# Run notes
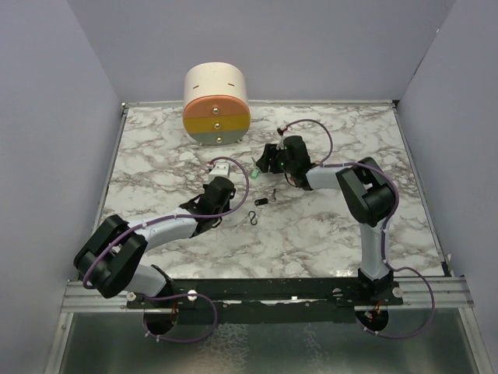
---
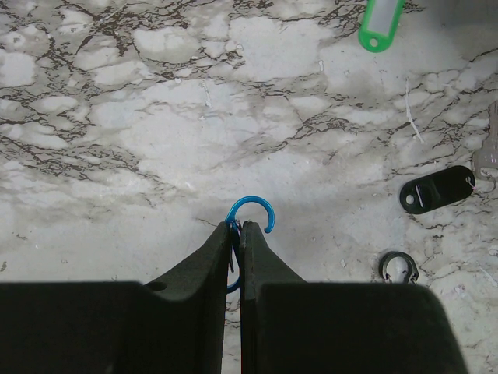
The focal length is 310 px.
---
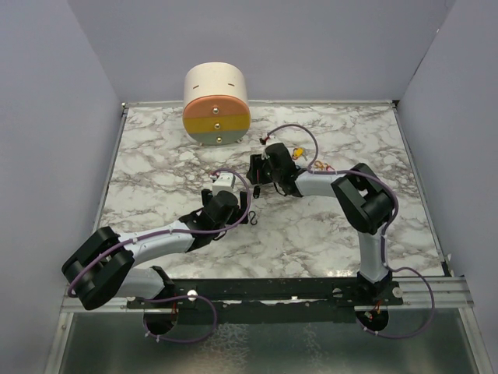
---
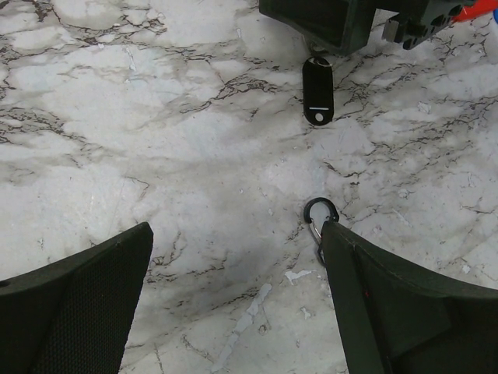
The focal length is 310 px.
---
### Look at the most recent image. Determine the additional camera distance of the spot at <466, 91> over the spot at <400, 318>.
About 16.1 centimeters

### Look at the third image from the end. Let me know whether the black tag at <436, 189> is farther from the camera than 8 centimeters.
Yes

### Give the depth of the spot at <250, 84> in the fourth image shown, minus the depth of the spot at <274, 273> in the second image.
12.2 centimeters

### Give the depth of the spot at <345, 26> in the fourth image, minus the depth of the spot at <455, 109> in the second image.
-5.6 centimeters

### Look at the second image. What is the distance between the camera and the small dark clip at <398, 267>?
About 18.9 centimeters

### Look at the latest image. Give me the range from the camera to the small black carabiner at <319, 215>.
About 20.6 centimeters

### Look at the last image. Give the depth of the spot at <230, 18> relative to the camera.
About 20.8 centimeters

